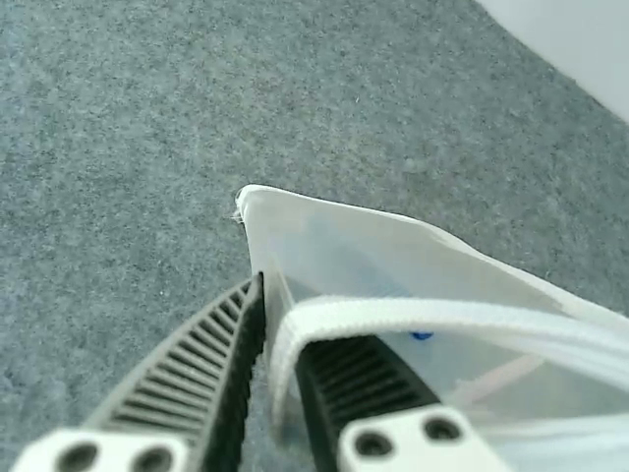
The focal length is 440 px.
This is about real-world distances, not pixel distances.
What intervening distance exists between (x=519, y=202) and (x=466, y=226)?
2.31 inches

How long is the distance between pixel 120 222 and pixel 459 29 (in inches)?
13.63

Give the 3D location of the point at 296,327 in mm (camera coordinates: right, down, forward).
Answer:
(-4, 21, 102)

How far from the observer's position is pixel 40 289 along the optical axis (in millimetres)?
263

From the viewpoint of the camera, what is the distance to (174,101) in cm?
32.7

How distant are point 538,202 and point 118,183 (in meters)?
0.33

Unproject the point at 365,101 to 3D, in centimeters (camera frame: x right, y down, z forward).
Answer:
(4.2, -11.3, 36.7)

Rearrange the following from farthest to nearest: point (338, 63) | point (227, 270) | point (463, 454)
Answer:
point (338, 63) → point (227, 270) → point (463, 454)

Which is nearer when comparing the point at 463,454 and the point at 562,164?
the point at 463,454

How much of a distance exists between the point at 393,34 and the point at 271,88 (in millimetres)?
132

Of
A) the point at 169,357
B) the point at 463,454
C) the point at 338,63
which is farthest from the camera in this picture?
the point at 338,63

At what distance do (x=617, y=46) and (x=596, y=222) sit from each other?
15.6 cm

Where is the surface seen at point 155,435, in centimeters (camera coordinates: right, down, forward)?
(-2.6, 3.3, 7.4)

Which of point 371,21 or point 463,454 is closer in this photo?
point 463,454

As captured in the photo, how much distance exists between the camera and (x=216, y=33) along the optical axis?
357 millimetres

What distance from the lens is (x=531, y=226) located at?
0.36 meters

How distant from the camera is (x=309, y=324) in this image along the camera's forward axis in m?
0.10

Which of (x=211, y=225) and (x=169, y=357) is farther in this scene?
(x=211, y=225)

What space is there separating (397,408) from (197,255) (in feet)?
0.74

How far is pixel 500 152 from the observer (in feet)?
1.26

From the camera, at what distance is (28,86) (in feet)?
1.01

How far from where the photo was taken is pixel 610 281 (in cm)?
36.3

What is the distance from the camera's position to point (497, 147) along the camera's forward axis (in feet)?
1.26
